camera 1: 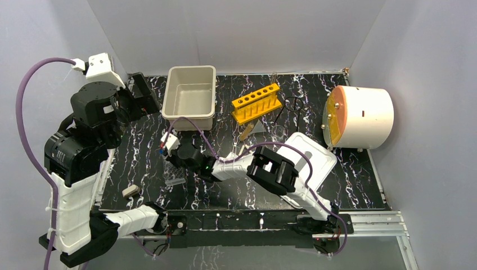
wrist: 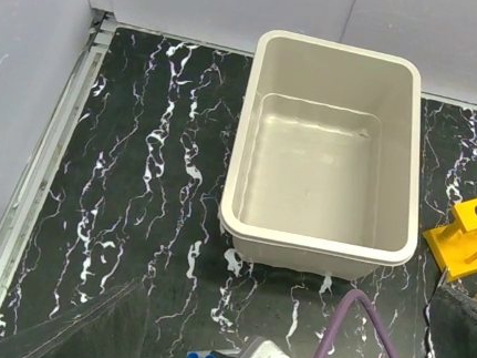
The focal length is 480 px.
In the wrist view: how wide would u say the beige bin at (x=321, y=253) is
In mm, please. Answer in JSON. {"answer_mm": 214}
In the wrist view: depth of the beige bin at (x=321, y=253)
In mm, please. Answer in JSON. {"answer_mm": 503}
